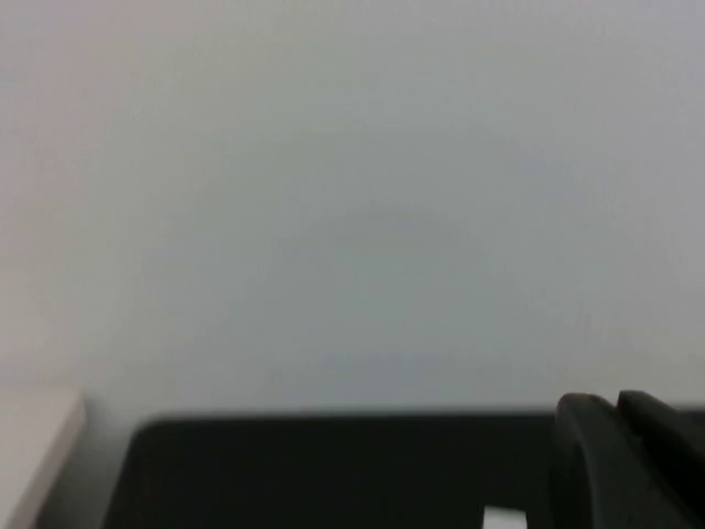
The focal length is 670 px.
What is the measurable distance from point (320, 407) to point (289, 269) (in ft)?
0.540

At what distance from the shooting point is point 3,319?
596 mm

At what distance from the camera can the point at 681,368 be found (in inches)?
27.67

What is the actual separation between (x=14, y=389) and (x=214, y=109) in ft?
1.096

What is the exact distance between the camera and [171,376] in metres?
0.646

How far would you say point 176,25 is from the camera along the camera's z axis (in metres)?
0.497

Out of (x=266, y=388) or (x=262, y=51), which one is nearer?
(x=262, y=51)

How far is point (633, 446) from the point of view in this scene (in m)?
0.093

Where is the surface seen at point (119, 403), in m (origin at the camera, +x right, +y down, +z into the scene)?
(-0.228, 0.129, 0.656)

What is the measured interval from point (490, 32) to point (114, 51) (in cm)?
28.5

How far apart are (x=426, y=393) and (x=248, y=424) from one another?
7.20 inches

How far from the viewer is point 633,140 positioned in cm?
57.5

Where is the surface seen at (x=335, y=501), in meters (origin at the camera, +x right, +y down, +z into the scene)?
(-0.017, 0.199, 0.579)

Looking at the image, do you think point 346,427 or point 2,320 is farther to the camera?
point 346,427

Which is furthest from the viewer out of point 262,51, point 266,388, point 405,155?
point 266,388

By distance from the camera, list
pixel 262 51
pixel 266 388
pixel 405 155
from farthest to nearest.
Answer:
pixel 266 388 → pixel 405 155 → pixel 262 51

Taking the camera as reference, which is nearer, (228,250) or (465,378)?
(228,250)

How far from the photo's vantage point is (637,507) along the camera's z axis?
0.079m

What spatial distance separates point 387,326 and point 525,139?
0.701ft

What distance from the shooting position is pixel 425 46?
20.53 inches

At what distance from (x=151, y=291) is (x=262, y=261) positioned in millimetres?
102

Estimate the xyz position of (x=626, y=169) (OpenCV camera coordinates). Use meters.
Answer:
(0.236, -0.089, 0.586)

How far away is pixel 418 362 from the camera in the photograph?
66.7 cm
